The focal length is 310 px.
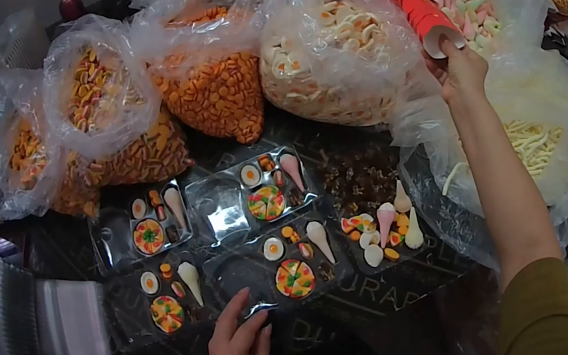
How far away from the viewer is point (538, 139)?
15.85 inches

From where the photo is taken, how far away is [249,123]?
52.9cm

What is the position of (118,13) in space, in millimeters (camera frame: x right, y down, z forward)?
(-413, -357, 578)

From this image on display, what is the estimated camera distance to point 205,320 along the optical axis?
1.366ft

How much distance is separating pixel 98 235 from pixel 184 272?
0.649ft

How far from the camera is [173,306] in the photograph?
1.390 feet

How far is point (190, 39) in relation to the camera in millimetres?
340

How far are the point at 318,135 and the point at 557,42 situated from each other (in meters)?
0.833

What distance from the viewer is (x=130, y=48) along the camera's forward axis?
365 mm

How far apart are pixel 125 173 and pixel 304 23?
1.181 feet

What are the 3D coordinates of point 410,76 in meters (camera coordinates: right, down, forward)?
(0.215, -0.173, 0.479)

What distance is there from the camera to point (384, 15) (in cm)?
42.0

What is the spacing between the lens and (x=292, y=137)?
0.546 meters

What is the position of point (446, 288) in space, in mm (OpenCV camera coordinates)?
(418, 317, 714)

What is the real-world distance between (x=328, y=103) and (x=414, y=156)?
0.176m

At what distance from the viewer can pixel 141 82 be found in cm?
37.1
